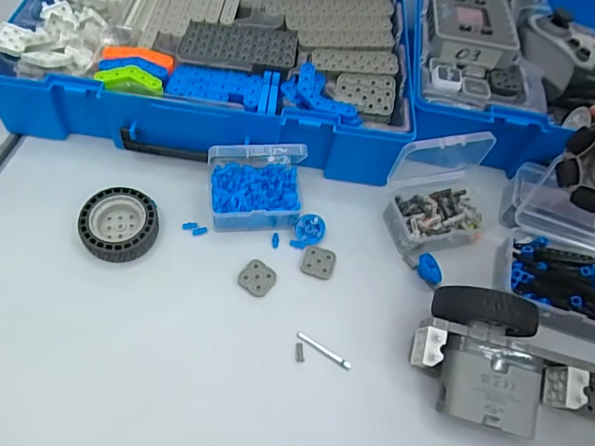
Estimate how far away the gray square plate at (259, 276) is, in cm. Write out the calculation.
Edge pixels: (243, 267), (270, 289)
Physical size ≈ 2.7 cm
Apparent size = √((270 − 243)² + (289 − 267)²) = 35 px
Focal length ≈ 450 px
Depth = focal length × physical size ÷ apparent size = 450 × 2.7 ÷ 35 = 34.7 cm
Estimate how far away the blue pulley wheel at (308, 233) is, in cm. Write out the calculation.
Edge pixels: (309, 213), (309, 246)
Physical size ≈ 2.7 cm
Apparent size = 246 − 213 = 33 px
Depth = focal length × physical size ÷ apparent size = 450 × 2.7 ÷ 33 = 36.8 cm
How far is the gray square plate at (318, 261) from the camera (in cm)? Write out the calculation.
Edge pixels: (302, 257), (334, 267)
Physical size ≈ 2.7 cm
Apparent size = √((334 − 302)² + (267 − 257)²) = 34 px
Depth = focal length × physical size ÷ apparent size = 450 × 2.7 ÷ 34 = 35.7 cm
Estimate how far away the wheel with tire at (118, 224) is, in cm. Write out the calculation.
Edge pixels: (77, 224), (159, 224)
Physical size ≈ 6.6 cm
Apparent size = 159 − 77 = 82 px
Depth = focal length × physical size ÷ apparent size = 450 × 6.6 ÷ 82 = 36.2 cm
